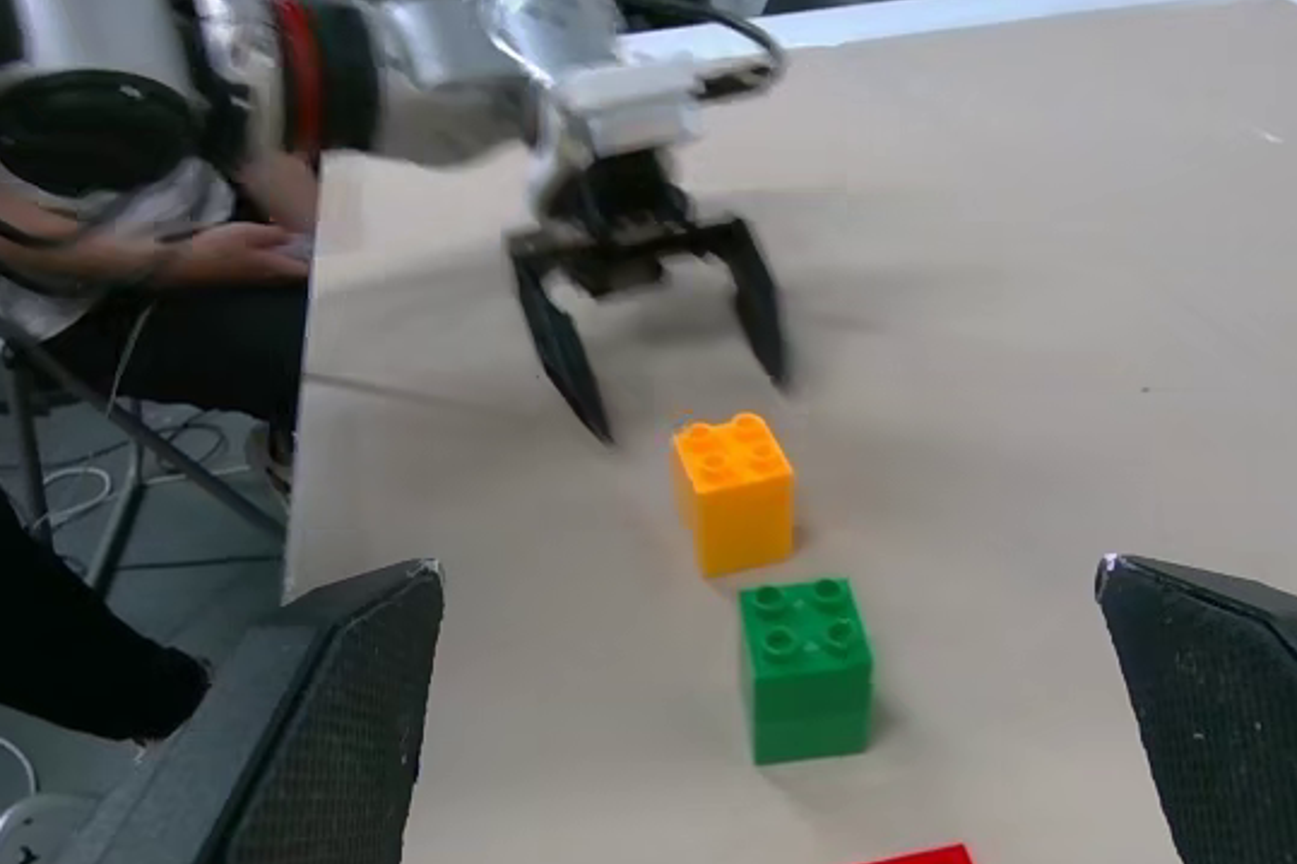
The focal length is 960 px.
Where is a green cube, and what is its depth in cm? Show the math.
Location: (807, 665)
Opposite edges: (798, 585), (816, 757)
Apparent size = sqrt((816 - 798)^2 + (757 - 585)^2) = 173 px
Real size: about 4.5 cm
Distance = focal length * real size / apparent size = 960 * 4.5 / 173 = 25.0 cm
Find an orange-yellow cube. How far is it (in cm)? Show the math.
Location: (732, 477)
Opposite edges: (723, 425), (751, 567)
Apparent size = sqrt((751 - 723)^2 + (567 - 425)^2) = 145 px
Real size: about 4.6 cm
Distance = focal length * real size / apparent size = 960 * 4.6 / 145 = 30.5 cm
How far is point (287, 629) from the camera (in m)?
0.074
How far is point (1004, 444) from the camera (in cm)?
34.7
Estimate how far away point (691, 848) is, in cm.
23.3
